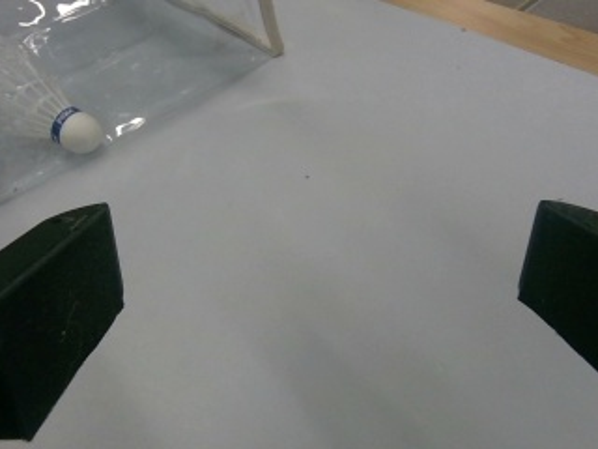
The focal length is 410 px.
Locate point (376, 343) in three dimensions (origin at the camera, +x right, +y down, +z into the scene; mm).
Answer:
(34, 52, 180)

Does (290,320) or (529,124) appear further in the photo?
(529,124)

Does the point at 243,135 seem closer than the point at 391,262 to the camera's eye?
No

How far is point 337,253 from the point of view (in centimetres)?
20.9

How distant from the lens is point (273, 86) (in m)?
0.299

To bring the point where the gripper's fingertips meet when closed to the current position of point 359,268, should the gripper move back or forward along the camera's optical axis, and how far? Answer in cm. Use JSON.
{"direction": "forward", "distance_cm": 9.1}

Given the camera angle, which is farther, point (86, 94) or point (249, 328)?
point (86, 94)

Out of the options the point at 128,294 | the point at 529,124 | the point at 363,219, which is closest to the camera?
the point at 128,294

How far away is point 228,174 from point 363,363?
0.442 feet

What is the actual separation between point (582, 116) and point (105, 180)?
0.305 metres

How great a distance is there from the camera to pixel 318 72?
1.010 feet

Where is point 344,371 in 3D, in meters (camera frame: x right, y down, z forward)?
(0.019, 0.063, 0.174)

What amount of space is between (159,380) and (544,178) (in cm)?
22.9

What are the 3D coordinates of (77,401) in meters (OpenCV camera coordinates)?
(-0.095, 0.076, 0.171)

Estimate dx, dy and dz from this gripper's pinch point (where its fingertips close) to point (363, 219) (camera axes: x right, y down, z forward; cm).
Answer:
(2.8, -0.9, 10.9)

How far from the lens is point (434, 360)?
17.5 cm

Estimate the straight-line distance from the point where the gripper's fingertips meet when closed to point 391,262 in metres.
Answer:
0.101

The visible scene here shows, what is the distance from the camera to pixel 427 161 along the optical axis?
0.803 ft

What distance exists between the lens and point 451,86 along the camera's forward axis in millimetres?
288

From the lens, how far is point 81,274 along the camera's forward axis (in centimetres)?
7.3

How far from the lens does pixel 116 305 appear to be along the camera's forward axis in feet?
0.276

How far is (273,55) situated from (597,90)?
0.758 ft

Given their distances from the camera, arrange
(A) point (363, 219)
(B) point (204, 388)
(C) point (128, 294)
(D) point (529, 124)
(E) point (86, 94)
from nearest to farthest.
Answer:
(B) point (204, 388), (C) point (128, 294), (A) point (363, 219), (D) point (529, 124), (E) point (86, 94)

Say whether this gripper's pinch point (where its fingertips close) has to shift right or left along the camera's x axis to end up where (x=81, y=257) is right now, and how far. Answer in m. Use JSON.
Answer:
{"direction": "left", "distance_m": 0.046}

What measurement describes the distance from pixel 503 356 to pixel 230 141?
0.639 ft

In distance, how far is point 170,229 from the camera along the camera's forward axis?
224 mm
